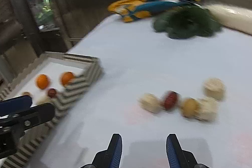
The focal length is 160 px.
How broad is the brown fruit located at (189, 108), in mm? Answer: 23mm
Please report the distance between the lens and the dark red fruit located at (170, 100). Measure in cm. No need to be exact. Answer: 20cm
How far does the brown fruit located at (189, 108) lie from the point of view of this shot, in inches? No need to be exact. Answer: 7in
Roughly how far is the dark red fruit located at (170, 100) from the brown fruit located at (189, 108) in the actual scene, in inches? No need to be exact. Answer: 1in
